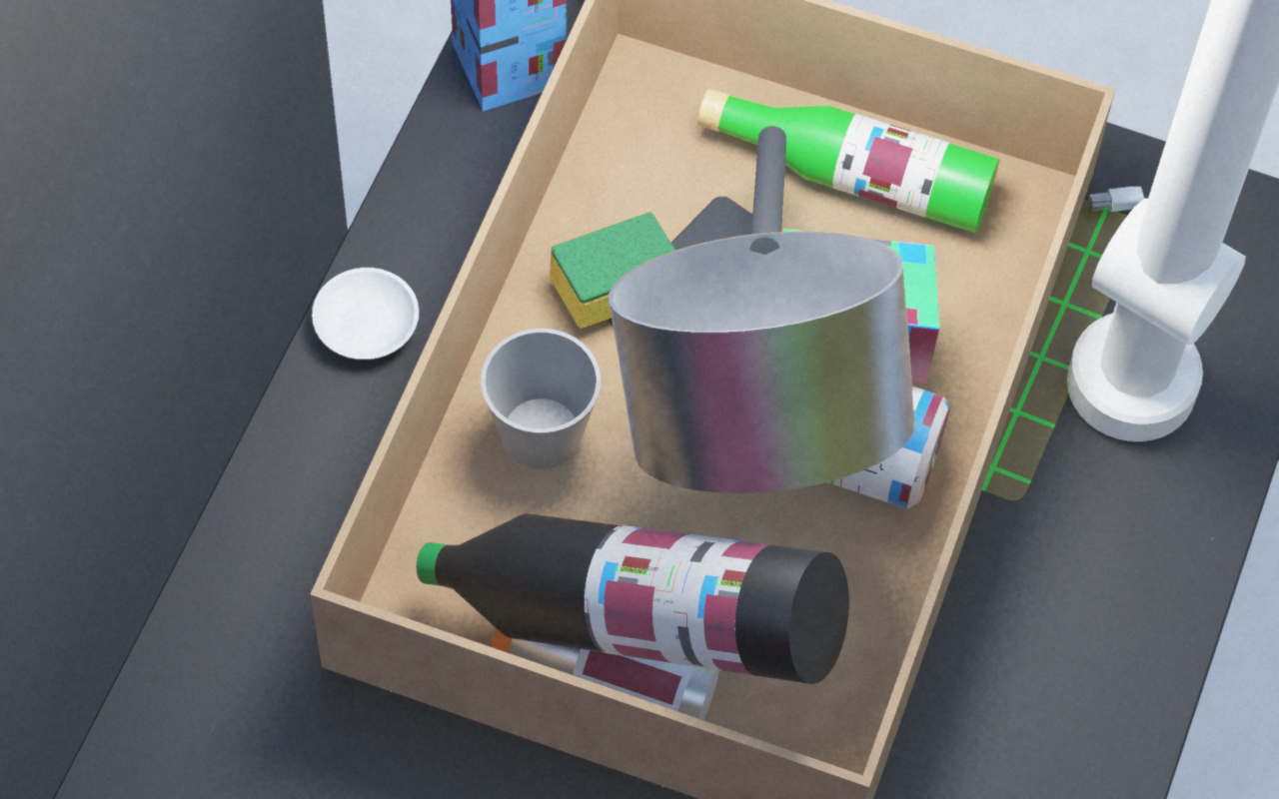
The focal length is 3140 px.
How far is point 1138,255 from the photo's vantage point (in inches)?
86.27

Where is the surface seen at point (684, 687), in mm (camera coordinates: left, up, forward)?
(-32, -200, 2182)

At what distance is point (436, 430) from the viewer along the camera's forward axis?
2328mm

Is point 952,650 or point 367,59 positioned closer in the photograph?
point 952,650

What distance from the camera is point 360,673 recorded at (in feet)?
7.30

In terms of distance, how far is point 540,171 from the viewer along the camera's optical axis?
2.39m

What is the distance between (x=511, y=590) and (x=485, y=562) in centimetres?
3.0

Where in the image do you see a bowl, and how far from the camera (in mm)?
(365, 313), 2380 mm

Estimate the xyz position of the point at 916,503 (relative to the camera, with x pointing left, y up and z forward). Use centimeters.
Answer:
(-20.1, -7.6, 228.1)

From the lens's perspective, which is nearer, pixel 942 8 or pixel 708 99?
pixel 708 99

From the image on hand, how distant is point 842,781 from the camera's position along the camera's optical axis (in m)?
2.08

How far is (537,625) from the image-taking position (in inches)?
84.41

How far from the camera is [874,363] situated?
206.9cm

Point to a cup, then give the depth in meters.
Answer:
[541, 395], 2.340 meters

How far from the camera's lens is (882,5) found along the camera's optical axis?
3.40 meters

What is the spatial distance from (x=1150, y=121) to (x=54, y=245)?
139.7cm

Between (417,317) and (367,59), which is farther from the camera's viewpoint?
(367,59)

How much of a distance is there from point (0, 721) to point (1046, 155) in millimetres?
977

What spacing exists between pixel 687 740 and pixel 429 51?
55.17 inches
